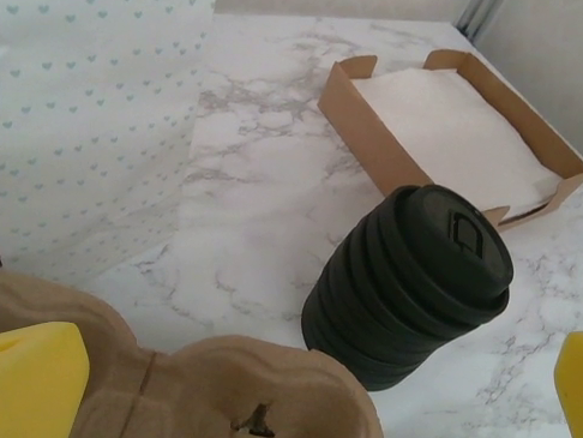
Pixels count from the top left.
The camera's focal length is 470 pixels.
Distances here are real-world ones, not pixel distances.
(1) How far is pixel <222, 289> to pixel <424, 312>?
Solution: 14.9 centimeters.
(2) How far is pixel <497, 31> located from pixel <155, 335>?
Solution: 72.3 centimeters.
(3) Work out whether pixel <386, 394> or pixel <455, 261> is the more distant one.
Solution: Pixel <386, 394>.
